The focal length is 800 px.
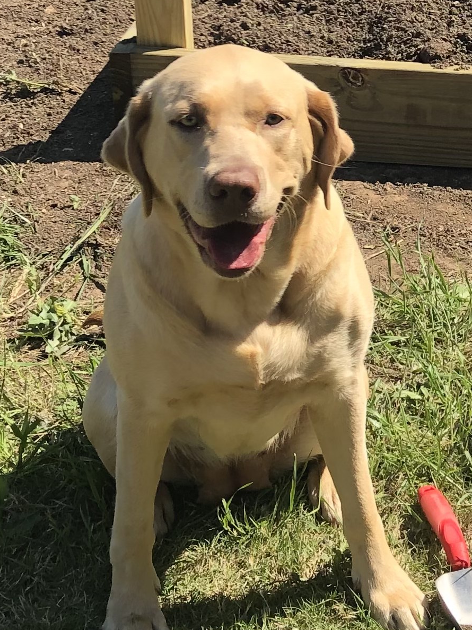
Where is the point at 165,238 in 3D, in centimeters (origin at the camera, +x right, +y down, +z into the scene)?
(-18, -20, 211)

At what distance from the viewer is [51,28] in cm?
498

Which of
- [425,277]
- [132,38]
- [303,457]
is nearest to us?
[303,457]

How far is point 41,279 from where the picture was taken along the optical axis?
12.1 feet

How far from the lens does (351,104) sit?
3.94 metres

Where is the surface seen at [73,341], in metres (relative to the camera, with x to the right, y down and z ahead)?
(-0.68, 0.11, 3.39)

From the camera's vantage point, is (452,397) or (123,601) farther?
(452,397)

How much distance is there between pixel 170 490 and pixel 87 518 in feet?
1.03

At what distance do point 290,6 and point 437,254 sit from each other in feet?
6.26

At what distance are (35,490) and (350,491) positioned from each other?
115cm

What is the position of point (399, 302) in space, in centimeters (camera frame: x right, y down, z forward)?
(68, -5, 332)

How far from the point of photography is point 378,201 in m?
3.86

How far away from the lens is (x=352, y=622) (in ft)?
7.82

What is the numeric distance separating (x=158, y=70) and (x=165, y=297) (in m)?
2.31

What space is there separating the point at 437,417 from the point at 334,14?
2.60m

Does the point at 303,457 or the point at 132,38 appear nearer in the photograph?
the point at 303,457

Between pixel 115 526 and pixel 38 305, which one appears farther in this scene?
pixel 38 305

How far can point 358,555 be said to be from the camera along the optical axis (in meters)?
2.42

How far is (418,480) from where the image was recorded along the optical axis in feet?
9.03

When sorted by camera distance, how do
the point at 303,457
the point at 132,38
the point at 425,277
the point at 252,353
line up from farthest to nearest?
1. the point at 132,38
2. the point at 425,277
3. the point at 303,457
4. the point at 252,353

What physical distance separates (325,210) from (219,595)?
1.24 meters

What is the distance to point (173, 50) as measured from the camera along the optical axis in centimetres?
402

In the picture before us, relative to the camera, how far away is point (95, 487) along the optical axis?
2.72m
